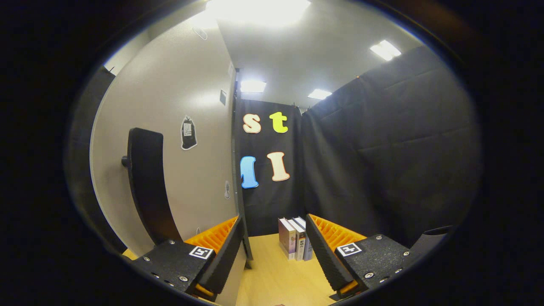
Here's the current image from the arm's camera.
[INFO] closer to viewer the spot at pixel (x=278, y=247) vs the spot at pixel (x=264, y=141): the spot at pixel (x=278, y=247)
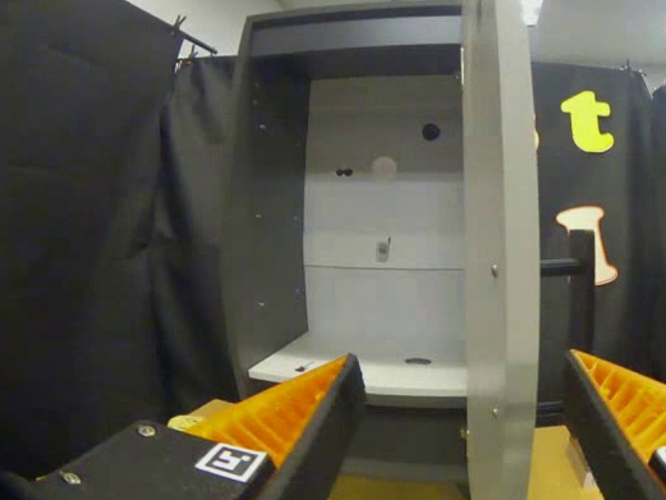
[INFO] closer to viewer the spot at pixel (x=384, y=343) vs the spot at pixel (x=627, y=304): the spot at pixel (x=384, y=343)
